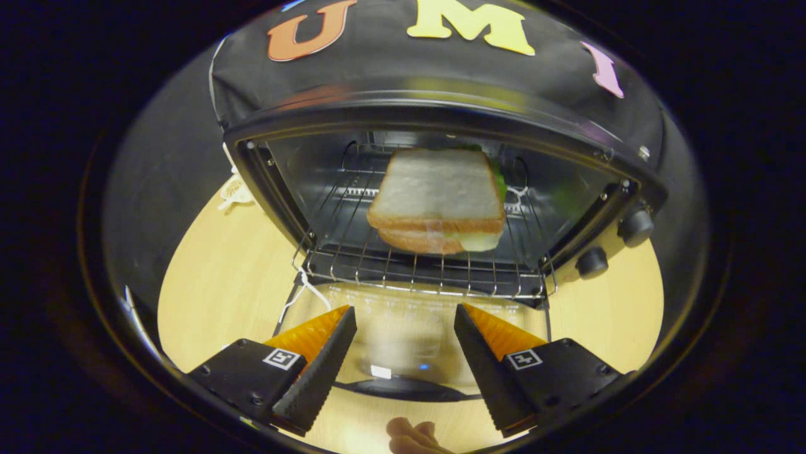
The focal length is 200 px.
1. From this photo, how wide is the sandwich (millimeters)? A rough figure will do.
~97mm
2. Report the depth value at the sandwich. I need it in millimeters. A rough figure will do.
~143mm
